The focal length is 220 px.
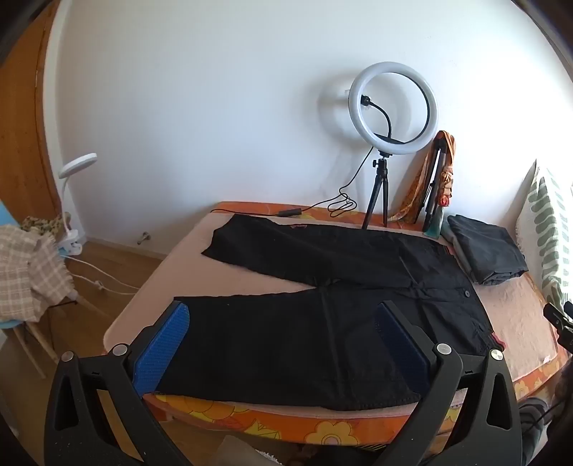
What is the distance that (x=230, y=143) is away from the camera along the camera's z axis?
2.070ft

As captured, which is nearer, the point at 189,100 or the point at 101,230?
the point at 189,100

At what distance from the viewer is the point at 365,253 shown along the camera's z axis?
1.605 ft

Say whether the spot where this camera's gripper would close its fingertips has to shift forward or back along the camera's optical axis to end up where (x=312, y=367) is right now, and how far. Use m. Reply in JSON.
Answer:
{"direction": "forward", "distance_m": 0.140}

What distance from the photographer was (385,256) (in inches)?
18.70

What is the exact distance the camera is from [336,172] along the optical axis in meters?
0.630

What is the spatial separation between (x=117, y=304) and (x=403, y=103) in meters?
1.259

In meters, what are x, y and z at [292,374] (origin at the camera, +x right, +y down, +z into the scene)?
(0.013, 0.189, 0.262)

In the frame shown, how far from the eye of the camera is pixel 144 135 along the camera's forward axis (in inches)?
25.21

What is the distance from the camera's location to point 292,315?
1.149 ft

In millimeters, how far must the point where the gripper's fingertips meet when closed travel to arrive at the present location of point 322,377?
209

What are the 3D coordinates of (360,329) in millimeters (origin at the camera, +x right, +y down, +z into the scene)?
(127, 150, 320)

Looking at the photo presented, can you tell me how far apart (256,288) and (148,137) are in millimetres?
693

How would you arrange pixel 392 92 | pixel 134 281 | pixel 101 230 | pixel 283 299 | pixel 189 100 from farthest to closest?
pixel 101 230 → pixel 134 281 → pixel 189 100 → pixel 392 92 → pixel 283 299

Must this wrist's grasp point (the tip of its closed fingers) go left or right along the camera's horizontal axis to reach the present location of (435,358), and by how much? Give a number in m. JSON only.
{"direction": "right", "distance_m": 0.057}

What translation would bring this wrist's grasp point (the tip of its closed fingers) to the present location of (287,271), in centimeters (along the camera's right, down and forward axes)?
(1.0, 3.3, 31.2)

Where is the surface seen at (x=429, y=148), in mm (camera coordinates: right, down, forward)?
(434, -264, 505)

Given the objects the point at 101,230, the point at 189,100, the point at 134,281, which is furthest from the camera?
the point at 101,230

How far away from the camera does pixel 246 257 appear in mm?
477

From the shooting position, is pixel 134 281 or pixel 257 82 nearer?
pixel 257 82

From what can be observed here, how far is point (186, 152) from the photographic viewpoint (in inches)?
26.18

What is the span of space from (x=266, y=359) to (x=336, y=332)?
11.7cm

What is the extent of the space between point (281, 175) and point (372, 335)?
20.59 inches

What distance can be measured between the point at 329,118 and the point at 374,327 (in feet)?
1.741

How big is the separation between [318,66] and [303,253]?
0.504 meters

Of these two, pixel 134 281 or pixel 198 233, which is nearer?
pixel 198 233

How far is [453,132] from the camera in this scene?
467 millimetres
